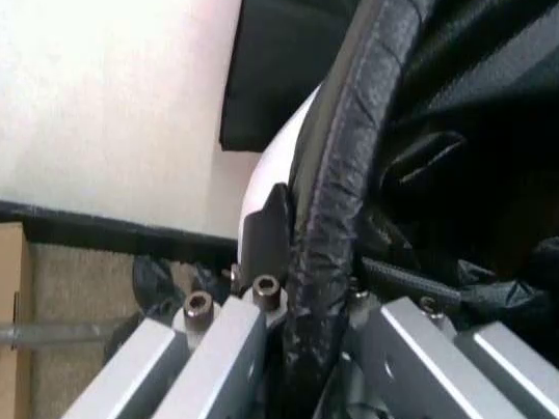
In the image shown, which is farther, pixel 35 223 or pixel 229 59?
pixel 35 223

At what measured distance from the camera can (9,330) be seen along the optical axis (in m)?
0.321

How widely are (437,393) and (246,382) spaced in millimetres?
39

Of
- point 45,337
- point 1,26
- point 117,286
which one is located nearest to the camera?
point 1,26

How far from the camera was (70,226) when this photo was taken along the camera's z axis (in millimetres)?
425

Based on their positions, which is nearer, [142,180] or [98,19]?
[98,19]

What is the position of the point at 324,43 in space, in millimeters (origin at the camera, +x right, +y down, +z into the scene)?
(38, -106, 287)

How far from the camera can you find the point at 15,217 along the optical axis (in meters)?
0.399

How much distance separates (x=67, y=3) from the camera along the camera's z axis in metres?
0.265

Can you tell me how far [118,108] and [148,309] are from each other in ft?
0.699

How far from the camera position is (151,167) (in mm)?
388

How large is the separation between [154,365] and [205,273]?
43.5cm

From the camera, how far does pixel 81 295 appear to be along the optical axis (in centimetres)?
42.7

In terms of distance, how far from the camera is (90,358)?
39.1 centimetres

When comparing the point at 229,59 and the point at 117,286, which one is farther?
the point at 117,286

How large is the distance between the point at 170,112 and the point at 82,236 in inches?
8.21

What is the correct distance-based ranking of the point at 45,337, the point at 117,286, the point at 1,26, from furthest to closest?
the point at 117,286 > the point at 45,337 > the point at 1,26

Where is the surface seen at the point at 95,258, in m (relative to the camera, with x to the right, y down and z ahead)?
(-0.256, 0.051, 0.455)

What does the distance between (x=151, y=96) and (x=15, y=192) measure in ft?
0.693

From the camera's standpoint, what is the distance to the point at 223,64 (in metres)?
0.318

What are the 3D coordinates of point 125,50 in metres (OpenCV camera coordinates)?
(-0.139, -0.108, 0.295)

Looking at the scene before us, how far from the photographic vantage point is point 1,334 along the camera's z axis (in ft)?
1.034

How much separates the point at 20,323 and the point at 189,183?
211 mm
